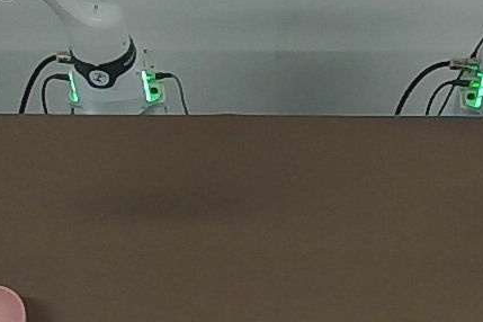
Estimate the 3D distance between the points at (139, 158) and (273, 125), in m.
0.24
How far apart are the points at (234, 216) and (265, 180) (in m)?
0.09
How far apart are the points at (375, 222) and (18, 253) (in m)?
0.56
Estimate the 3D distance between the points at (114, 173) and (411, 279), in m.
0.52
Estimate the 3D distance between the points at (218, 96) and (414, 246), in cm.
114.2
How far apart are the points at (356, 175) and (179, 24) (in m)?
0.92
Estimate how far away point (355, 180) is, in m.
1.16
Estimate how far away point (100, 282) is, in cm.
102.9
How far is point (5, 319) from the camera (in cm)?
97.5
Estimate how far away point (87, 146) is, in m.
1.20
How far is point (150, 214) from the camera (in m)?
1.11
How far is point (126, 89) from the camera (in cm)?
133.7
